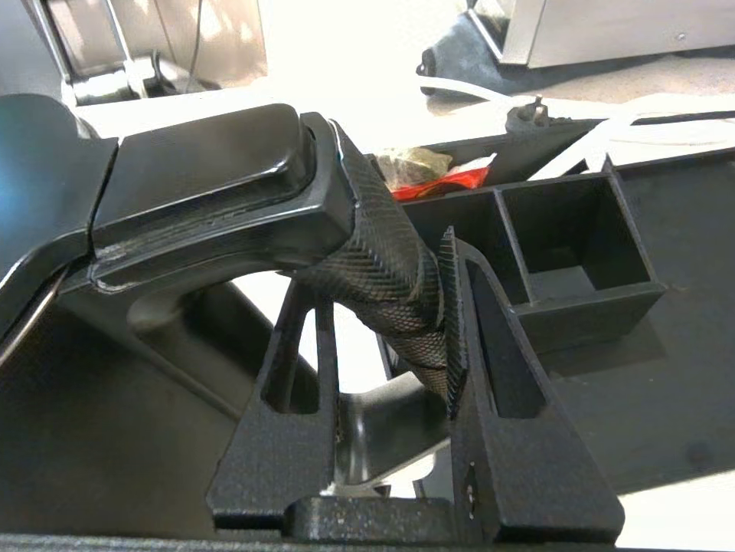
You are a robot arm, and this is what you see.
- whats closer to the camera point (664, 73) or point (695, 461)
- Point (695, 461).
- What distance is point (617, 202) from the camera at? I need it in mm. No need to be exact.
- 316 mm.
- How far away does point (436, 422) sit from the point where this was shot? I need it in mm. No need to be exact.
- 144 mm.
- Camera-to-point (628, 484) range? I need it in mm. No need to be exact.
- 287 mm.
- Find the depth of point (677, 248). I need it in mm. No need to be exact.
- 380 mm.
